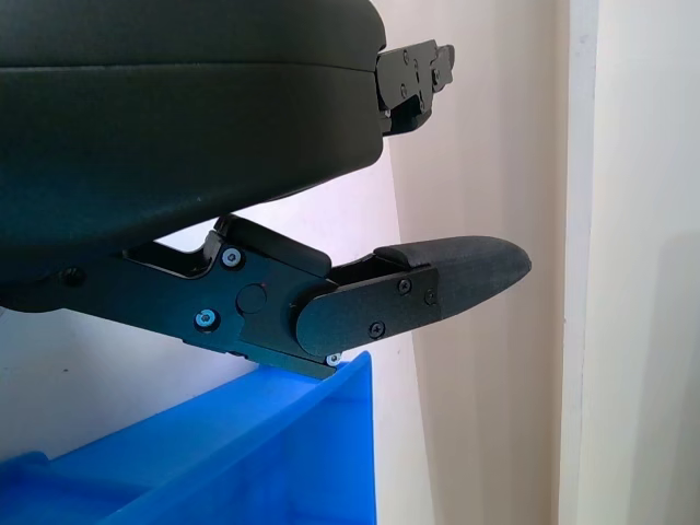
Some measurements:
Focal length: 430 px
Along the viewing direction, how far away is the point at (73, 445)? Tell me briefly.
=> Maybe 0.16 m.
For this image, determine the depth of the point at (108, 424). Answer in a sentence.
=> That's 0.17 m.
